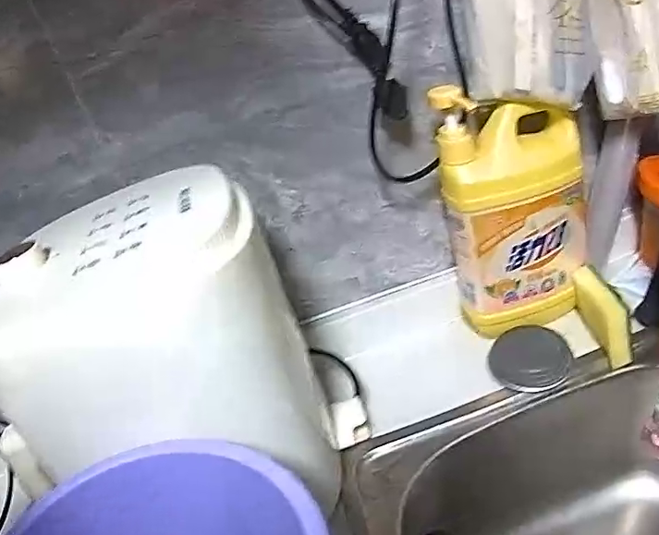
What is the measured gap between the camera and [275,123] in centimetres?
49.4

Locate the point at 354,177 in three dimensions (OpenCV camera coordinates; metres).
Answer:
(0.026, -0.084, 0.534)

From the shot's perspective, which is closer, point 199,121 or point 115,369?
point 115,369

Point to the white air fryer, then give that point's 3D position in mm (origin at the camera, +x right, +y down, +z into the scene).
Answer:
(128,314), at (-104, 23, 281)

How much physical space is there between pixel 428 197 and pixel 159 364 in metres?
0.35

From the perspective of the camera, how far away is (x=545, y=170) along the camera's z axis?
0.48 meters

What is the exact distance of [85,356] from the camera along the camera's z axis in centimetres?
28.0

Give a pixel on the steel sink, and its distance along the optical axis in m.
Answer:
(645, 508), 0.503 m

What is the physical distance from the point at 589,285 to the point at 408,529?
285 millimetres

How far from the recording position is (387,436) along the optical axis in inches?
18.86

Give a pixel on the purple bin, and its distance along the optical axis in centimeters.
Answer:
(91,527), 28.7 centimeters

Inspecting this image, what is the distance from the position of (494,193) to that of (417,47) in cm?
14.5

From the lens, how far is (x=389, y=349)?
586mm

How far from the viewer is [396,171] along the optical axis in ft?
1.77

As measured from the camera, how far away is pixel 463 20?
0.47 m

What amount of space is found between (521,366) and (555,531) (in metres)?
0.18

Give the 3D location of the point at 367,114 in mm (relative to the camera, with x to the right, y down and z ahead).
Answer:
(39, -140, 511)

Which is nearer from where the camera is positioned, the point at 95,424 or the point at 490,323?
the point at 95,424

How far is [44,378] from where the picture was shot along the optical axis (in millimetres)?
282

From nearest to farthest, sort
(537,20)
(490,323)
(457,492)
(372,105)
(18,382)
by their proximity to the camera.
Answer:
(18,382), (537,20), (457,492), (372,105), (490,323)
